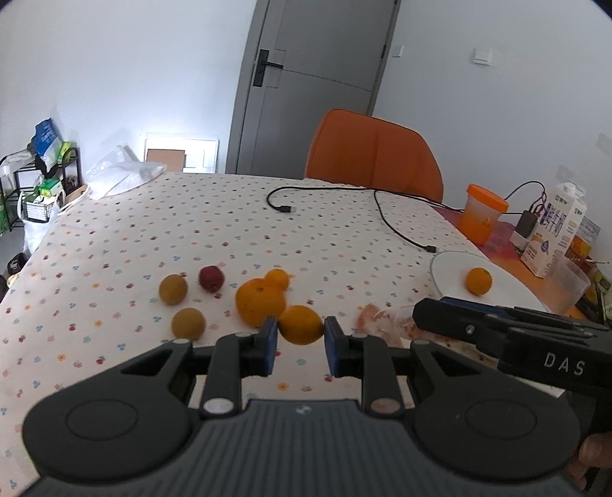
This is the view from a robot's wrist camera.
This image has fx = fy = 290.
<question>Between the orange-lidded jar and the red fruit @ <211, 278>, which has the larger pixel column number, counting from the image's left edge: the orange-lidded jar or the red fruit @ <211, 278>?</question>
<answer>The orange-lidded jar.</answer>
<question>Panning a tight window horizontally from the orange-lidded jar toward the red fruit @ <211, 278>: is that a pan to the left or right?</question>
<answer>Left.</answer>
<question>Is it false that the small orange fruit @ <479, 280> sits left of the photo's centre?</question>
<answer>Yes.</answer>
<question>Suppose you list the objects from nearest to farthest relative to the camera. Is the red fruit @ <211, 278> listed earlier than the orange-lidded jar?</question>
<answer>Yes.</answer>
